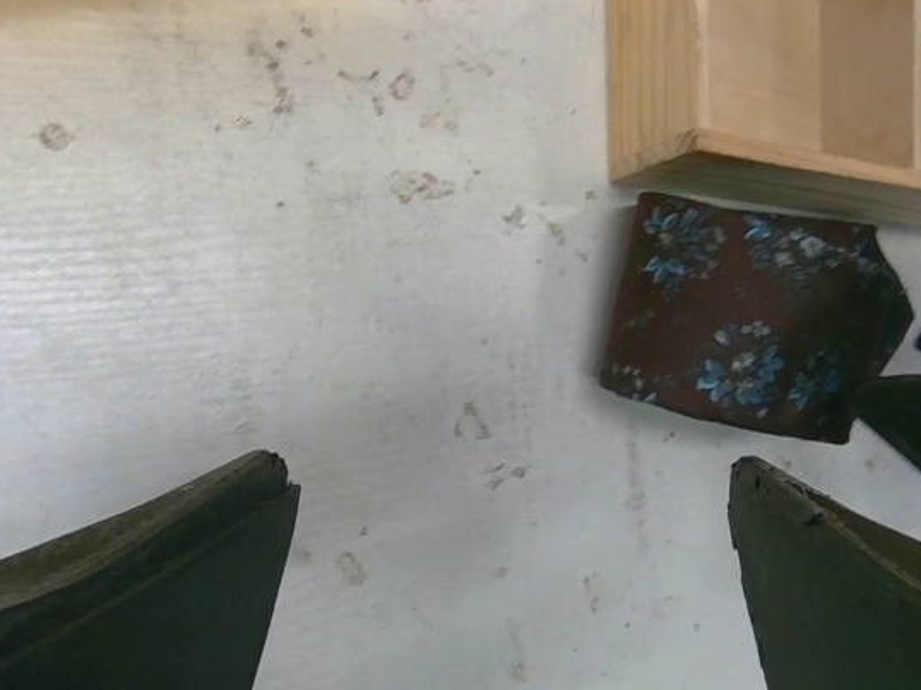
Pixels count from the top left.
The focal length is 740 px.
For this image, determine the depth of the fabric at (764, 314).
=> The z-distance from the camera to the fabric at (764, 314) is 237 millimetres.
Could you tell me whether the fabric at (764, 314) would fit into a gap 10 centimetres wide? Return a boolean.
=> True
